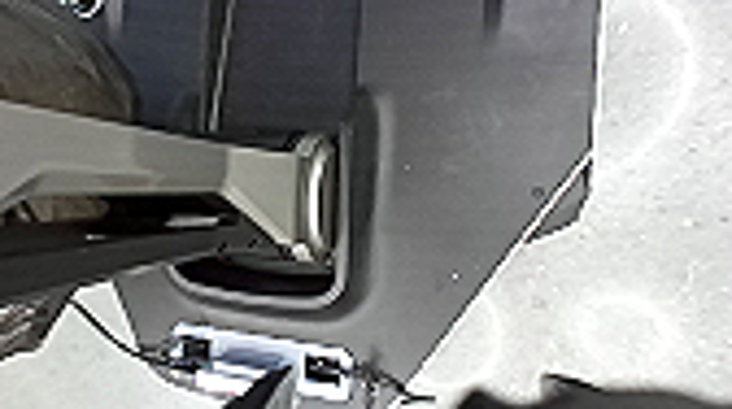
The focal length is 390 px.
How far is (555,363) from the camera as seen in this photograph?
0.635 m

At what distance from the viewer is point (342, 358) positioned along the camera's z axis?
18.73 inches

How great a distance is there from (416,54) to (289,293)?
1.065 ft

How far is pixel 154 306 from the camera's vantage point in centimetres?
58.2

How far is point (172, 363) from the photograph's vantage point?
0.538m

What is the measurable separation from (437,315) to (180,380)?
0.339m

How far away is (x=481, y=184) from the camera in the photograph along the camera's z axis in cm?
46.0

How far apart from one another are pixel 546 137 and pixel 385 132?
183mm

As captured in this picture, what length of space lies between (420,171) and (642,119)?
39.6 cm

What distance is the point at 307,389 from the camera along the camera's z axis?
48.9 cm

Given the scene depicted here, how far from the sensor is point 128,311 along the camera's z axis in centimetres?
58.5

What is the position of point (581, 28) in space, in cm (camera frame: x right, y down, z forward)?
(23.7, -19.3, 43.1)

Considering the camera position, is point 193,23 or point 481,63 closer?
point 481,63

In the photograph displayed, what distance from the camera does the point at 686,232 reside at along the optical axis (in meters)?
0.616

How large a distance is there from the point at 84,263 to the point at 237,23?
44.5 centimetres

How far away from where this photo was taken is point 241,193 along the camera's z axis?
30.8 centimetres

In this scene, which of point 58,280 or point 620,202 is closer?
point 58,280

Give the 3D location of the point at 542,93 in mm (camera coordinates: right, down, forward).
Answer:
(200, -125, 444)

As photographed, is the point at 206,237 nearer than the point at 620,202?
Yes

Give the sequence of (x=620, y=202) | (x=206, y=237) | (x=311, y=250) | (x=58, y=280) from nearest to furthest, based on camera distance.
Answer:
(x=58, y=280), (x=206, y=237), (x=311, y=250), (x=620, y=202)

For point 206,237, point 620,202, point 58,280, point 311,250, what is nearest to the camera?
point 58,280

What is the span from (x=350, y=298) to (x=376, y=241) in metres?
0.077

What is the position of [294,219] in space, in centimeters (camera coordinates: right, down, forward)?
(-6.7, 1.4, 37.4)
